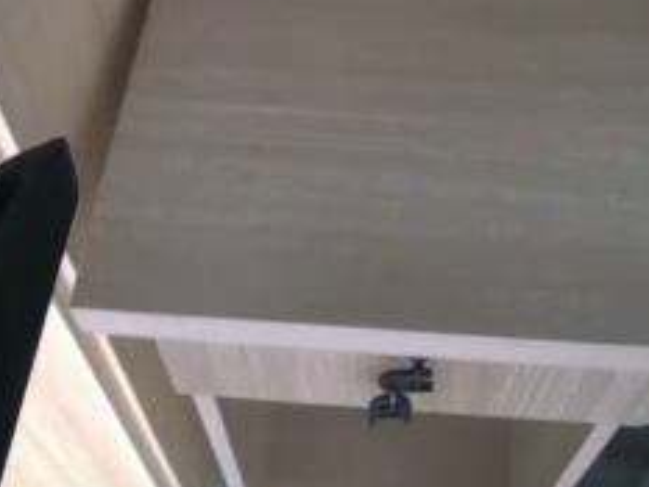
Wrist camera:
(1) Give me the depth of the surface at (310, 84).
A: 18.9 centimetres B: 26.6 centimetres C: 52.7 centimetres D: 37.4 centimetres
Solution: C
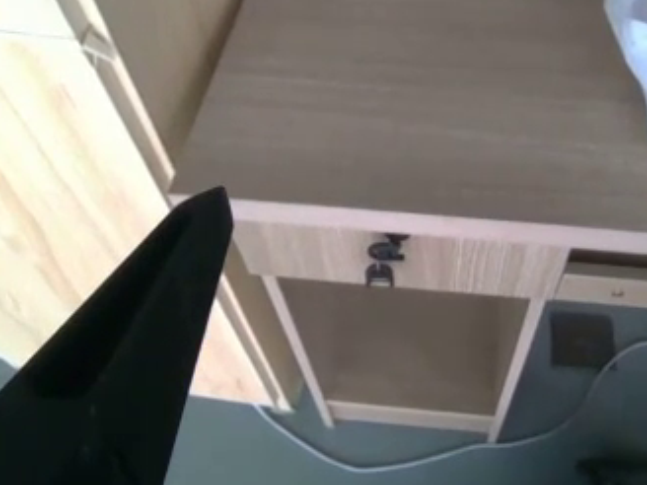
(2) Give me the depth of the surface at (367, 470).
A: 62.5 centimetres B: 35.7 centimetres C: 20.4 centimetres D: 109.4 centimetres
Solution: D
